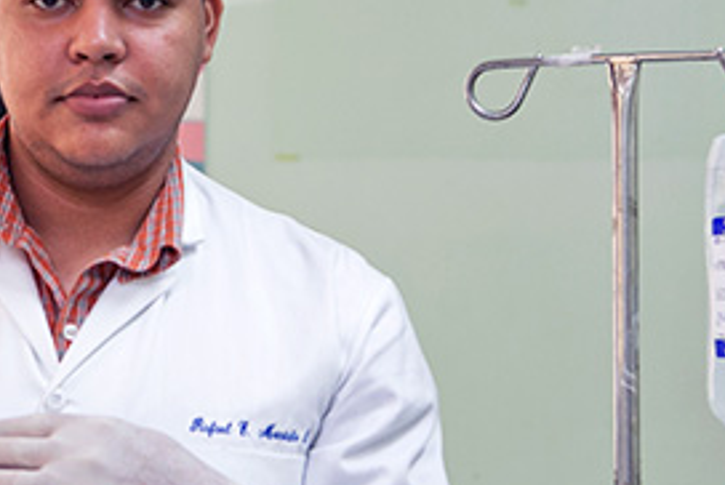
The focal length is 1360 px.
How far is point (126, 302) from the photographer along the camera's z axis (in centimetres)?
123

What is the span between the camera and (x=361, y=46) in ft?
7.17

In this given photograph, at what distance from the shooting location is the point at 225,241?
1.33 metres

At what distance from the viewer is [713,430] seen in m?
2.13

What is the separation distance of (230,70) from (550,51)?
51 centimetres

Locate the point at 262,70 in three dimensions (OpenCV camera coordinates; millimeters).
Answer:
(-162, -277, 2193)

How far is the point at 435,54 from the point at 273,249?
910 millimetres

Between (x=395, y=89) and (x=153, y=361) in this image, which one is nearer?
(x=153, y=361)

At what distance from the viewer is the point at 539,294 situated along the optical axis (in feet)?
7.07

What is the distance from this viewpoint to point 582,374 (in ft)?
7.05

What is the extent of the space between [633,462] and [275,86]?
3.45 ft

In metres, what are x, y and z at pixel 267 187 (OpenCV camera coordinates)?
(-0.15, -0.09, 2.19)

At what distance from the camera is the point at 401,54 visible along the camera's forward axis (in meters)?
2.18

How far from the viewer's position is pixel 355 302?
4.28ft

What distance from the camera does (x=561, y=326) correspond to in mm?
2152

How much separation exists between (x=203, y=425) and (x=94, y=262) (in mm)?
186

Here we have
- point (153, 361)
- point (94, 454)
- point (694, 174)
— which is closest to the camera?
point (94, 454)

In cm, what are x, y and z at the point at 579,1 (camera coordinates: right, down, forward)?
(34, -38, 217)

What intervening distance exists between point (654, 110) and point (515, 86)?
216 millimetres

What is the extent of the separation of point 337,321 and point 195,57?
280 millimetres

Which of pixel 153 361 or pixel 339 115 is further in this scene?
pixel 339 115

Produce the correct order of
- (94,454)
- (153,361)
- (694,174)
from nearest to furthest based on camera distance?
(94,454)
(153,361)
(694,174)

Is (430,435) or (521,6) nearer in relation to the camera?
(430,435)
